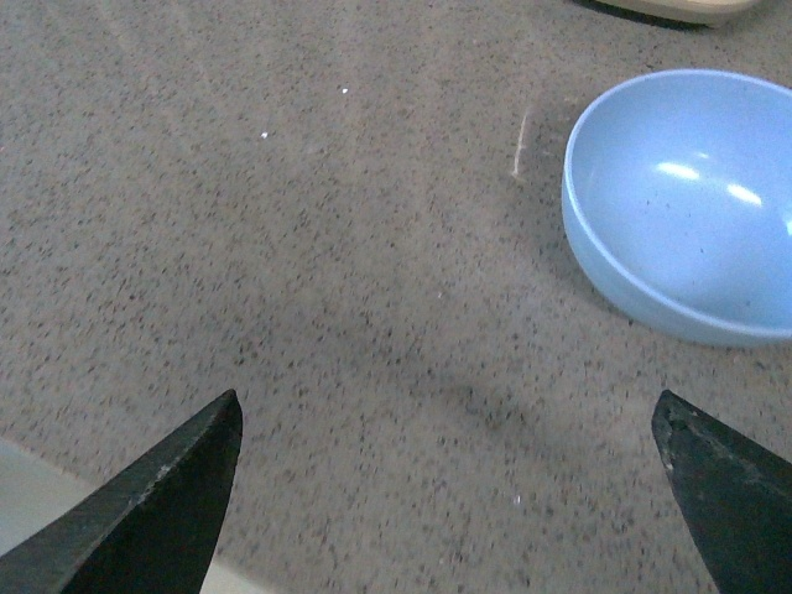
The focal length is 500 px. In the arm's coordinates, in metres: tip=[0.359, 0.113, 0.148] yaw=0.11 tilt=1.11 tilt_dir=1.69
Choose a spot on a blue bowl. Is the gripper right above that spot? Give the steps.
Blue bowl: pixel (677, 188)
Where the gripper would land: (420, 515)
Gap right in the image ≈ 0.139 m
Gap up in the image ≈ 0.158 m
Image right, in the arm's axes = (cos(yaw), sin(yaw)) = (cos(0.11), sin(0.11)) = (0.994, 0.110)
Image up, in the arm's axes = (-sin(yaw), cos(yaw)) = (-0.110, 0.994)
Move = gap right × image right + gap up × image up = 0.139 × (0.994, 0.110) + 0.158 × (-0.110, 0.994) = (0.121, 0.172) m
Goal = tip + move = (0.359, 0.113) + (0.121, 0.172) = (0.480, 0.285) m
Distance to move = √(0.121² + 0.172²) = 0.210 m
Lined up (within 0.02 m)? 0.210 ≥ 0.02, so no
